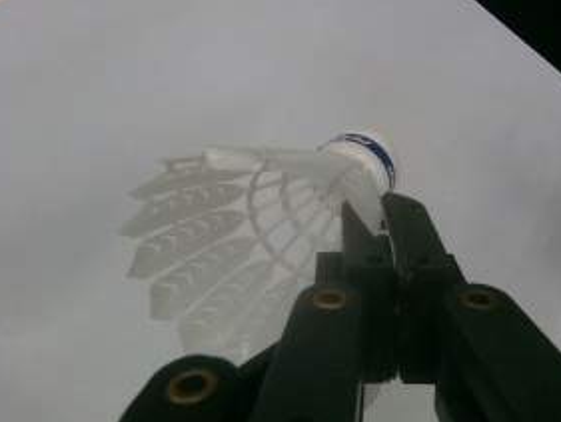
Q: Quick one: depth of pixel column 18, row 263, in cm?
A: 23.0 centimetres.
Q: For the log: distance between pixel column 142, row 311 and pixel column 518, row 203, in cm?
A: 27.9 centimetres.
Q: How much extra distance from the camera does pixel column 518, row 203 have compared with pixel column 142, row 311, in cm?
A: 9.0 centimetres.
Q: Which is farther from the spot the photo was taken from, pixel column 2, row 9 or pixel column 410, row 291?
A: Pixel column 2, row 9.
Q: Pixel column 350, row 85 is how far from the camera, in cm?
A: 33.6 centimetres.
